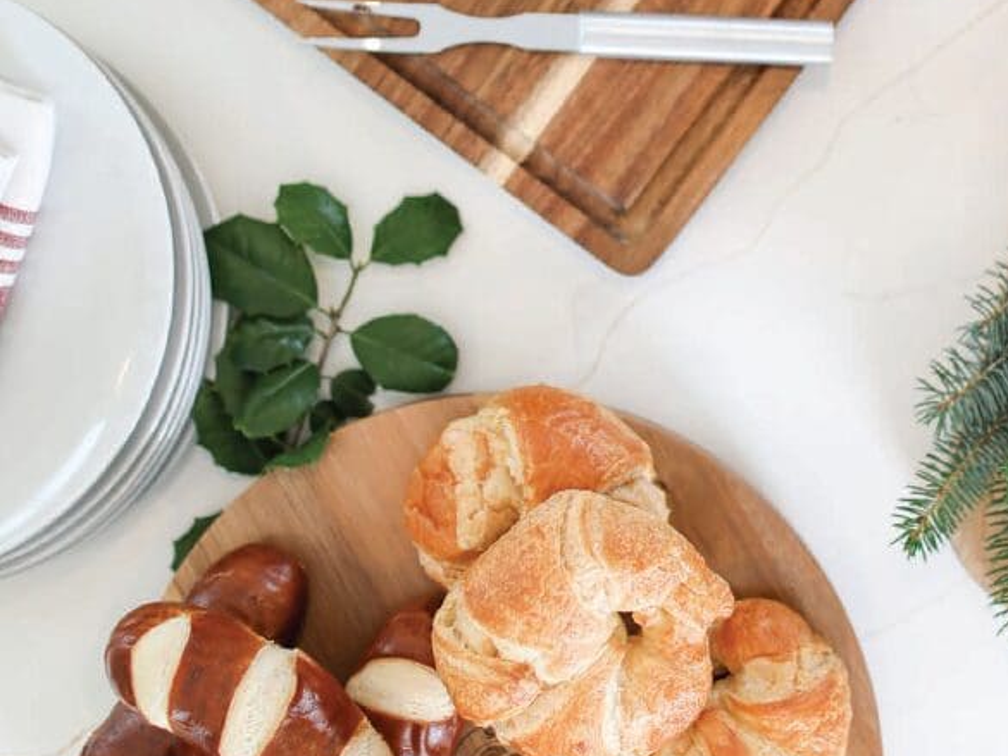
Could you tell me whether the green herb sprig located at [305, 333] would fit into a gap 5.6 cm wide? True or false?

False.

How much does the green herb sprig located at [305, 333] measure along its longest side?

22.4 cm.

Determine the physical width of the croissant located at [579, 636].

12.7 cm.

